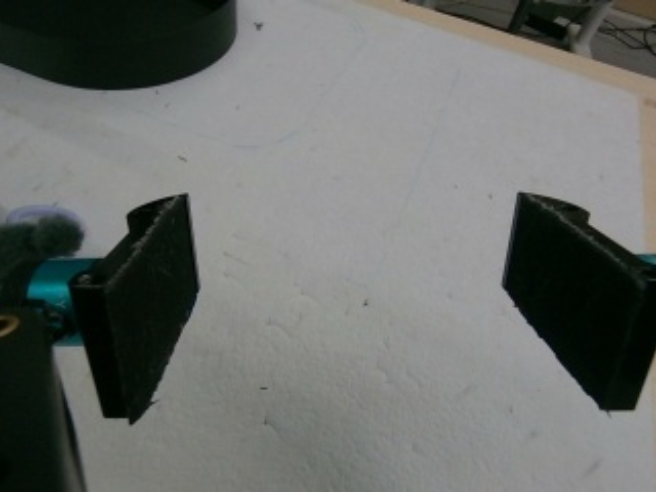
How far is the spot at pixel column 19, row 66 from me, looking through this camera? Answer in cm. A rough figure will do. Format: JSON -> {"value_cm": 25}
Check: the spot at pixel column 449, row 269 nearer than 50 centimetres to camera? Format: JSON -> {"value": true}
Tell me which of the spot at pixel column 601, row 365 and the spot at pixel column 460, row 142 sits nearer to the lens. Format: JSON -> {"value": "spot at pixel column 601, row 365"}
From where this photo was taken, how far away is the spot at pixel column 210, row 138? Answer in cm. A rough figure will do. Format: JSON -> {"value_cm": 24}
